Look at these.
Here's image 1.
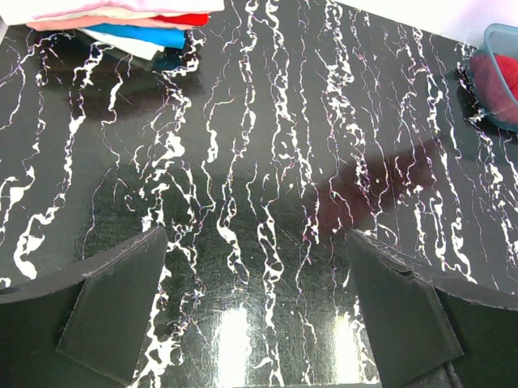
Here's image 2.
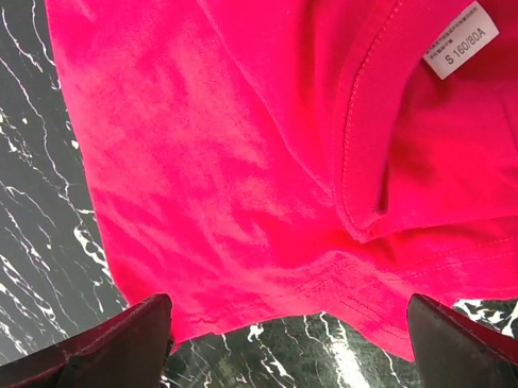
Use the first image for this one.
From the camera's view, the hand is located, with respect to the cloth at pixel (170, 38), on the right.
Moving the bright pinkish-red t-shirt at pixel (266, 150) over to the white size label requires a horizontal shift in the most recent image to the right.
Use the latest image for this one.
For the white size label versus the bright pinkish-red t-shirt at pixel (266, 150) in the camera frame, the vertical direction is up.
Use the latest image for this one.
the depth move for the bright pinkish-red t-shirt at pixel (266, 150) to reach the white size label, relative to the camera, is closer
